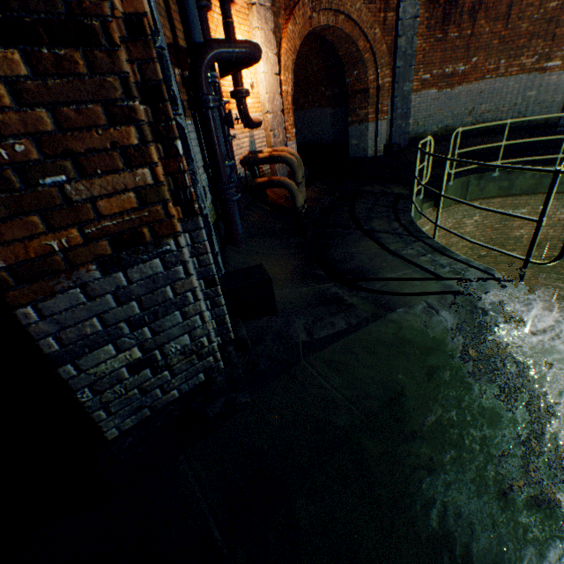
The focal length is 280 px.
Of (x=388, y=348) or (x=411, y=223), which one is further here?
(x=411, y=223)

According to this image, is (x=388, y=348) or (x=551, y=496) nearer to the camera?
(x=551, y=496)

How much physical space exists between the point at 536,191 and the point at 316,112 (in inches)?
330

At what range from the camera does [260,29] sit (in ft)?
19.4

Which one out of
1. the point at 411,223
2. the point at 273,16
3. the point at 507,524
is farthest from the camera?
the point at 273,16

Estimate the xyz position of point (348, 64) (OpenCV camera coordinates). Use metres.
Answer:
(2.16, -7.04, 9.14)

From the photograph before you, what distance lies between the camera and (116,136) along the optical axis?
4.29ft

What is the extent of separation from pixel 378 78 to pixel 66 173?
34.7 feet

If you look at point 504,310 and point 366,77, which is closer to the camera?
point 504,310

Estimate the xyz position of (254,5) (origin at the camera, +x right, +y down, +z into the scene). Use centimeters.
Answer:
(-56, -556, 568)

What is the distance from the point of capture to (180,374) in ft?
6.41

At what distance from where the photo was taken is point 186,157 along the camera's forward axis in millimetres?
2199

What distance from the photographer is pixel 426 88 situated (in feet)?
31.5

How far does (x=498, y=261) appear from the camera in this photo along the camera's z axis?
9.37m

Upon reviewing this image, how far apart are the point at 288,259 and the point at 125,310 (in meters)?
2.90

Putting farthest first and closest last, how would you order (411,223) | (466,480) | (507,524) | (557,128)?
1. (557,128)
2. (411,223)
3. (466,480)
4. (507,524)

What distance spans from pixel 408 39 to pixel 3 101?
37.2ft

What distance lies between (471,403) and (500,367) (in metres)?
0.58

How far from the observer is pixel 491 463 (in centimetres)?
191

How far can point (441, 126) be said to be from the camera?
10.2 metres

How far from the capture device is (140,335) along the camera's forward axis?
5.52ft

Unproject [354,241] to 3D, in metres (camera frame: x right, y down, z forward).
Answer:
(1.26, -0.71, 4.88)

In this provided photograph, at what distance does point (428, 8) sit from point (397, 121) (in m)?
3.04
